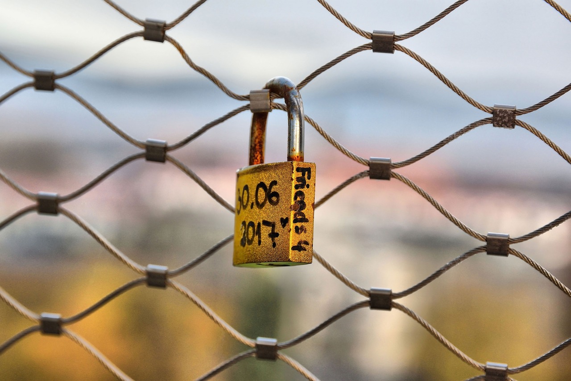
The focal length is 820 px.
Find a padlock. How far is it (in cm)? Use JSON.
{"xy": [276, 193], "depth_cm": 28.6}
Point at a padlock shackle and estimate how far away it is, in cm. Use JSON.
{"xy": [292, 122], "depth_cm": 29.7}
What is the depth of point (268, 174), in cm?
29.0
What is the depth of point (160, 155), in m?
0.377
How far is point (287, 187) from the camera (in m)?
0.284
